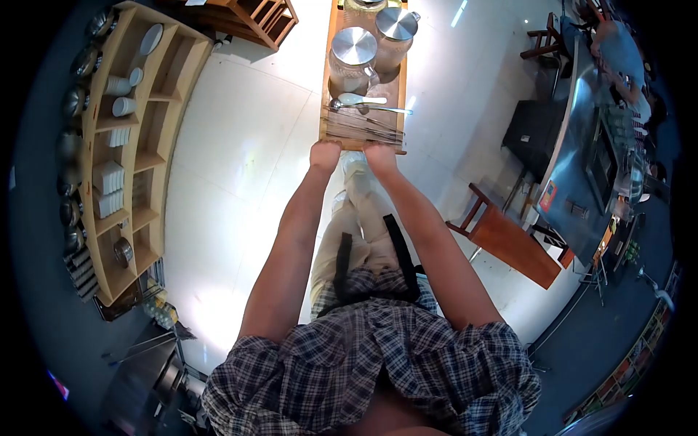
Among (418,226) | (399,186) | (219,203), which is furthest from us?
(219,203)

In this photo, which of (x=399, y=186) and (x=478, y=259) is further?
(x=478, y=259)

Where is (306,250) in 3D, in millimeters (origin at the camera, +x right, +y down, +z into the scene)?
(-69, 66, 358)

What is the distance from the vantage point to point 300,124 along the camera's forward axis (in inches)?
47.71

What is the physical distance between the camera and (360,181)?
1.045 meters

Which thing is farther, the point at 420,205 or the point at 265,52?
the point at 265,52

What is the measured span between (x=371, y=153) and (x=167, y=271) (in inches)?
88.17

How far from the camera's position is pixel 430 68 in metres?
1.111

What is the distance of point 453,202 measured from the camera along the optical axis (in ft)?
4.590

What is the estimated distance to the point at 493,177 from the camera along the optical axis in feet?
4.490

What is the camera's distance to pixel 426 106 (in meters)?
1.228

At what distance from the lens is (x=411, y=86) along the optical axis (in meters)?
1.187

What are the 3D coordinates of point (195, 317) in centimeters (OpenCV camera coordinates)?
(-169.4, 119.2, 181.8)

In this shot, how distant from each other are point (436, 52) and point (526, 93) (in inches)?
31.08

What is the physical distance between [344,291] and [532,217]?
1887 millimetres

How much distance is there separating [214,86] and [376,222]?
52.45 inches

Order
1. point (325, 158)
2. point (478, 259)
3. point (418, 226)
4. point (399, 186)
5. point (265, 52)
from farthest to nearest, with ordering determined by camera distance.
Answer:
point (478, 259), point (265, 52), point (325, 158), point (399, 186), point (418, 226)

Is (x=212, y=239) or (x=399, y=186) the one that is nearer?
(x=399, y=186)

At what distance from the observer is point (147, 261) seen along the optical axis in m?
1.442

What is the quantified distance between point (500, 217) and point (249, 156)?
4.854 ft

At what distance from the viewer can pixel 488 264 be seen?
1.683 meters

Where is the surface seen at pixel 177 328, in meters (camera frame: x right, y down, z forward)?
(-2.024, 1.400, 1.775)

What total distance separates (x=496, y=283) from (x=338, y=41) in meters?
2.347
